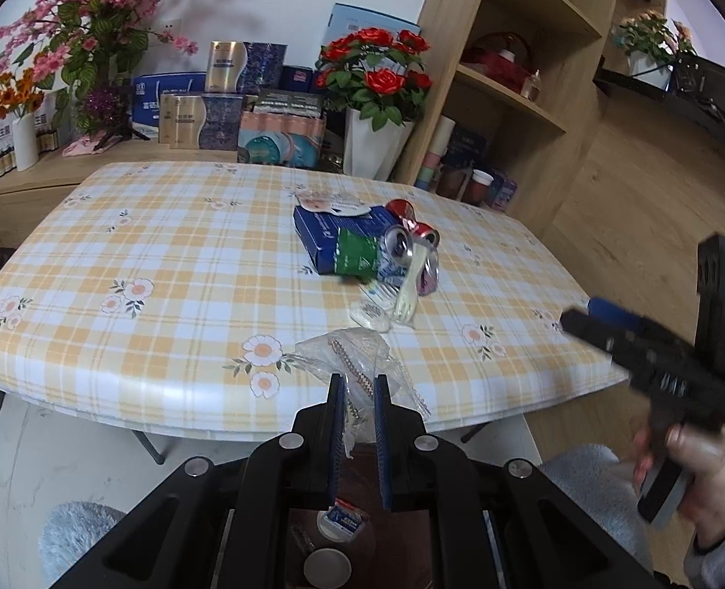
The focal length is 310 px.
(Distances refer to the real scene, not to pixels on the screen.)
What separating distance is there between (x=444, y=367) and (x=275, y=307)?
0.201m

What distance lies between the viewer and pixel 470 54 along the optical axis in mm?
716

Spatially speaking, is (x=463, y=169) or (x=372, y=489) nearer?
(x=372, y=489)

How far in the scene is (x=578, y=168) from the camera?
74.7 cm

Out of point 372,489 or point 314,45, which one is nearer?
point 372,489

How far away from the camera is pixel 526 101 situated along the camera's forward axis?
0.604m

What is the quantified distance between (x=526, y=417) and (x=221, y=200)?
108.6 centimetres

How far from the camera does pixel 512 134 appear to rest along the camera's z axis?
89.9 cm

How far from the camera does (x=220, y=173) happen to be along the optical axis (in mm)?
555

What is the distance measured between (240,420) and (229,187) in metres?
0.443

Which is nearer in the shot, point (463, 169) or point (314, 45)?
point (314, 45)

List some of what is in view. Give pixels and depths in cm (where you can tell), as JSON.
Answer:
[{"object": "crumpled clear plastic wrapper", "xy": [354, 356]}, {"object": "plastic fork", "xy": [407, 291], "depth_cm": 37.2}, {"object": "grey fluffy sleeve", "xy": [590, 482]}, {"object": "yellow checked floral cloth", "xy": [158, 271], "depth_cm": 31.8}, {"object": "brown trash bin", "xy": [399, 557], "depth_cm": 38.1}]

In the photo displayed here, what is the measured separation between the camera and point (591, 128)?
651mm

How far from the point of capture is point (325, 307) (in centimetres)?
35.4

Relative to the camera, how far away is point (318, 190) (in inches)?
23.52

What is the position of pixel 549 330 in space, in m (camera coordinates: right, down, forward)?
(0.318, 0.059, 0.455)

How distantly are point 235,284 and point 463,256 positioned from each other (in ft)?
1.322

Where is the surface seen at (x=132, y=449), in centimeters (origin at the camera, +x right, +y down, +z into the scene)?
(-54.5, 36.4, 51.4)
